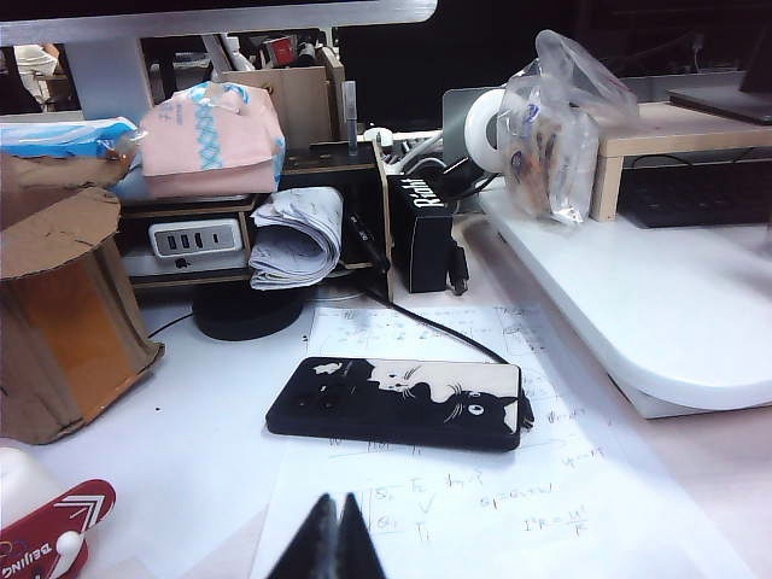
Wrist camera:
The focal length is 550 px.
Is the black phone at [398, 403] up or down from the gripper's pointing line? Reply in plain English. To aim directly at the black phone at [398, 403], the end effector must shift, in its own frame, down.
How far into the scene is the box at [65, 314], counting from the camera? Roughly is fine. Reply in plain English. From the look of it, the box at [65, 314] is 0.36 m from the camera.
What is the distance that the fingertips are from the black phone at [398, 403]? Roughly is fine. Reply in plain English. Measured at the fingertips, my distance to the black phone at [398, 403] is 0.28 m.
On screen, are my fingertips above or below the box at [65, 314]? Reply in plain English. The fingertips appear below the box at [65, 314] in the photo.
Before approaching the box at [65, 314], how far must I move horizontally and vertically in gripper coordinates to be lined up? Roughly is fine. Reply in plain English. In gripper coordinates, pointing the fingers straight at the box at [65, 314] calls for a shift of 0.21 m left and 0.12 m down.
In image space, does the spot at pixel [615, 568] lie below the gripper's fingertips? Yes.
